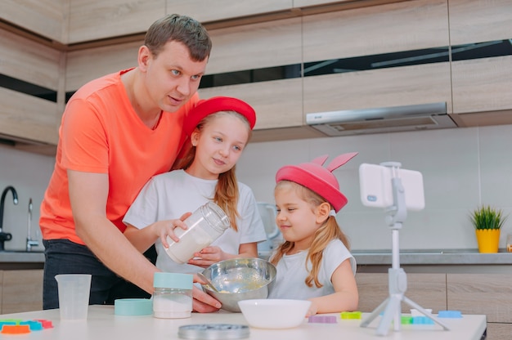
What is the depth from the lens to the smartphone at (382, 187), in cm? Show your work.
Edges: (359, 184), (423, 189)
True span parallel to the image plane ≈ 10.3 cm
Span in pixels = √((423 - 359)² + (189 - 184)²) = 64 px
Focal length ≈ 610 px
Depth = focal length × true span / span in pixels = 610 × 10.3 / 64 = 98.2 cm
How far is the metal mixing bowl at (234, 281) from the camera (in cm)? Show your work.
Edges: (201, 274), (276, 274)
True span parallel to the image plane ≈ 17.9 cm
Span in pixels = 276 - 201 = 75 px
Depth = focal length × true span / span in pixels = 610 × 17.9 / 75 = 145.6 cm
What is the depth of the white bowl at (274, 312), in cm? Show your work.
Edges: (238, 305), (310, 305)
True span parallel to the image plane ≈ 11.6 cm
Span in pixels = 310 - 238 = 72 px
Depth = focal length × true span / span in pixels = 610 × 11.6 / 72 = 98.3 cm
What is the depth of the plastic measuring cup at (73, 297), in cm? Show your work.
Edges: (73, 274), (73, 320)
True span parallel to the image plane ≈ 8.7 cm
Span in pixels = 320 - 274 = 46 px
Depth = focal length × true span / span in pixels = 610 × 8.7 / 46 = 115.4 cm
